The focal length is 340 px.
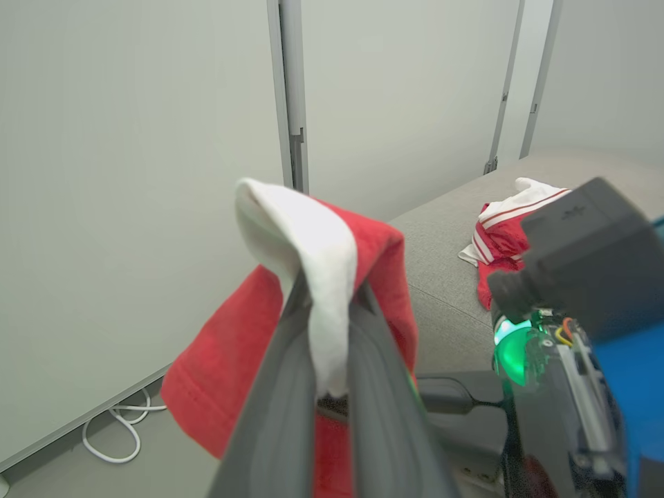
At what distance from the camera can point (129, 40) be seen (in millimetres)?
482

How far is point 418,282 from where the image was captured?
1.698 feet

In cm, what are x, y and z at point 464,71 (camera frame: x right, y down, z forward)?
(45.0, -60.3, 110.8)

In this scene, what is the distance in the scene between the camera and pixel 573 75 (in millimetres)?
1147

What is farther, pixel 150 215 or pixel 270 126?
pixel 270 126

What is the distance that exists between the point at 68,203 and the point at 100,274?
13.2cm

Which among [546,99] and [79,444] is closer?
[79,444]

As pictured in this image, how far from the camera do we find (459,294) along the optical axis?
1.563 feet

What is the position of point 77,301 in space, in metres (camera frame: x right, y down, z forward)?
(-0.424, 0.088, 0.562)

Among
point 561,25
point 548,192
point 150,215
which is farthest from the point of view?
point 561,25

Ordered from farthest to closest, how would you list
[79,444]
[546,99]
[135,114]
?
1. [546,99]
2. [79,444]
3. [135,114]

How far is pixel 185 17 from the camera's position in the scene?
1.708ft

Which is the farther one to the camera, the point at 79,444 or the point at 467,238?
the point at 79,444

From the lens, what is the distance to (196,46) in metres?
0.547

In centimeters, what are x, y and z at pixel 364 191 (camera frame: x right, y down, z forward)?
(9.6, -17.1, 98.6)

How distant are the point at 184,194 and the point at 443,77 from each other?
0.870 metres

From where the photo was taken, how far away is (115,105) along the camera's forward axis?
0.501 metres

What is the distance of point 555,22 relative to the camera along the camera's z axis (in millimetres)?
1123

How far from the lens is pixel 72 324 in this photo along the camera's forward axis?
0.568 meters

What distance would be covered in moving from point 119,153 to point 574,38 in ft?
4.697

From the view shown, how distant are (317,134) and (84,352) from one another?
0.639 meters

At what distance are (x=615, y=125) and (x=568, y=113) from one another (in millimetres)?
164

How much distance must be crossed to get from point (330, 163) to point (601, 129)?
1.022 m
